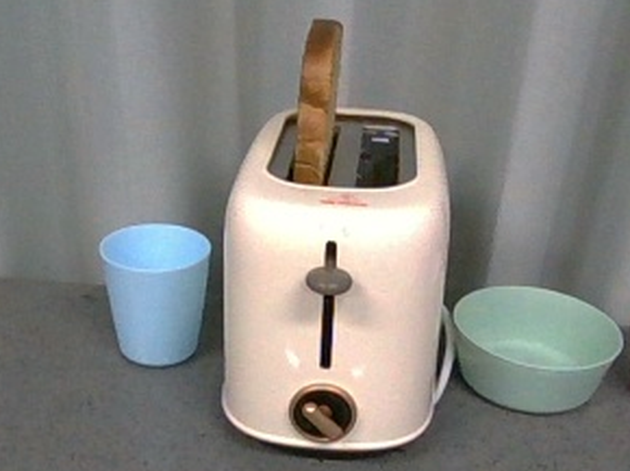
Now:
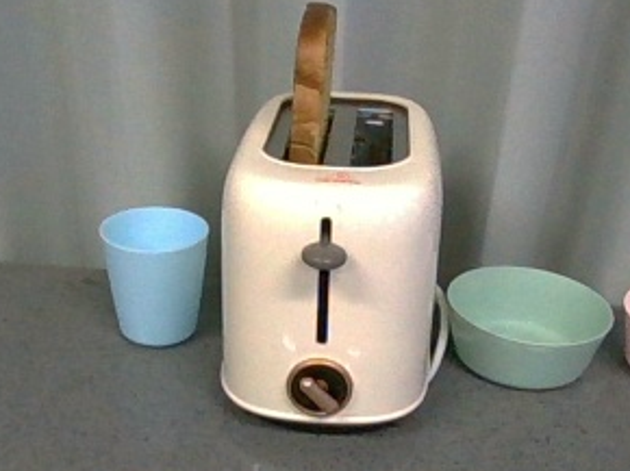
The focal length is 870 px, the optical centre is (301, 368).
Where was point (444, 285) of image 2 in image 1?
[450, 305]
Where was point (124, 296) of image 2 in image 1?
[124, 314]
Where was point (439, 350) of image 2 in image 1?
[445, 373]
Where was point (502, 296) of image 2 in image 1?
[510, 317]
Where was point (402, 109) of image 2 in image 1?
[409, 127]
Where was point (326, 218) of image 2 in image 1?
[332, 241]
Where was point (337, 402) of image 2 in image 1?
[341, 428]
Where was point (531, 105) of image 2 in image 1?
[539, 122]
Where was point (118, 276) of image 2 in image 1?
[118, 295]
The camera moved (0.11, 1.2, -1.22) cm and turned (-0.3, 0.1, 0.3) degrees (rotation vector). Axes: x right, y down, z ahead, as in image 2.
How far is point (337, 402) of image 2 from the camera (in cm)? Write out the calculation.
In image 1: (341, 428)
Lens distortion: small
With the camera's turn undone = (341, 428) rotated by (0.3, -0.1, -0.3) degrees = (340, 423)
Shift in y = 423 − 402 = 21 px
Pixels from centre = 423 − 368 = 55 px
Depth = (focal length × move down − pixels from centre × move ahead) / shift = (870 × 1.2 − 55 × (-1.22)) / 21 = (1044 − (-67.1)) / 21 = 1111.1 / 21 = 52.9 cm
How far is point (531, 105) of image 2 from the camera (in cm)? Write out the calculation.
In image 1: (539, 122)
Lens distortion: small
With the camera's turn undone = (539, 122) rotated by (0.3, -0.1, -0.3) degrees = (536, 116)
Shift in y = 116 − 105 = 11 px
Pixels from centre = 116 − 368 = -252 px
Depth = (focal length × move down − pixels from centre × move ahead) / shift = (870 × 1.2 − (-252) × (-1.22)) / 11 = (1044 − 307.44) / 11 = 736.56 / 11 = 67.0 cm
